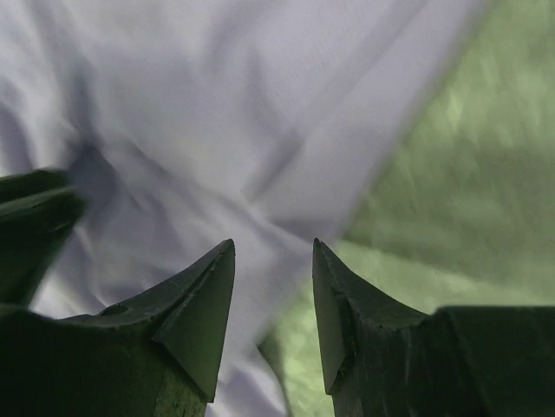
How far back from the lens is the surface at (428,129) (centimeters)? I'd say 12.7 centimeters.
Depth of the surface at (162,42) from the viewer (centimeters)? Its depth is about 15.3 centimeters.
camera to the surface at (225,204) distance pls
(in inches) Approximately 6.8 inches.
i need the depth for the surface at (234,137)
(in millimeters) 157 millimeters or so.
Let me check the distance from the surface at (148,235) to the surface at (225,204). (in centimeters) It's about 5.8 centimeters.
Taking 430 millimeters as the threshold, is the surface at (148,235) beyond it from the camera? nope
